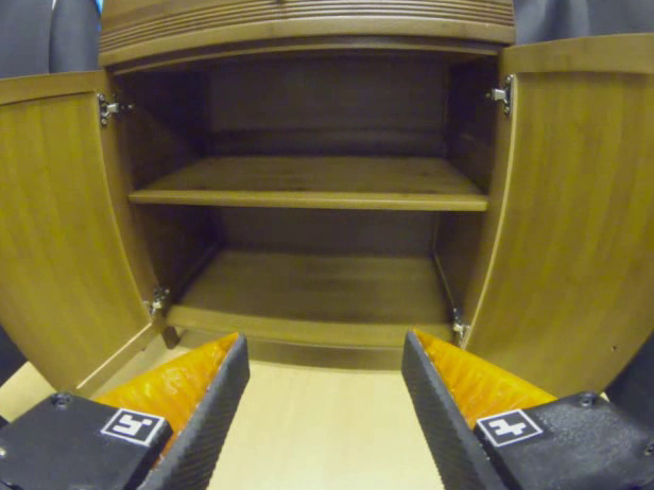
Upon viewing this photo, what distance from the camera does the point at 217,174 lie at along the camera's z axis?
1.840ft

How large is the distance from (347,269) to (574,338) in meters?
0.57

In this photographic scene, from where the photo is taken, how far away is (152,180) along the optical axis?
53.8 centimetres

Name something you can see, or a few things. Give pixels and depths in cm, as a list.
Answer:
- brown shoe cabinet (307, 3): 29.2 cm

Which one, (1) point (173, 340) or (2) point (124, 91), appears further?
(1) point (173, 340)

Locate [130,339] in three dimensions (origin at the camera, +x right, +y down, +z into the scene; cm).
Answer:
(-34.0, 19.9, 50.1)

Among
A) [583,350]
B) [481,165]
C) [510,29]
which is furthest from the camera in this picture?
[481,165]

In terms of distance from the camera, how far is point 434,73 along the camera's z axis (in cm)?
61.9

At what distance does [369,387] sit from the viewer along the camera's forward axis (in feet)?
1.81

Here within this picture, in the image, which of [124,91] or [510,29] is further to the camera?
[124,91]

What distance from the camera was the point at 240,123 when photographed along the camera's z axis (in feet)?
2.36

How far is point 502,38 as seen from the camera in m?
0.28

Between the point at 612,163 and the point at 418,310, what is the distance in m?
0.50

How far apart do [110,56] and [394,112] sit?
0.57 metres

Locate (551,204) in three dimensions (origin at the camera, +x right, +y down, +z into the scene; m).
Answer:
(0.220, -0.039, 0.277)

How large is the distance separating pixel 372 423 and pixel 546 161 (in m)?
0.49

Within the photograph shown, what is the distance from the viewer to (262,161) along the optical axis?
0.65 m

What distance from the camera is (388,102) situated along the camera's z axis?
0.67 metres
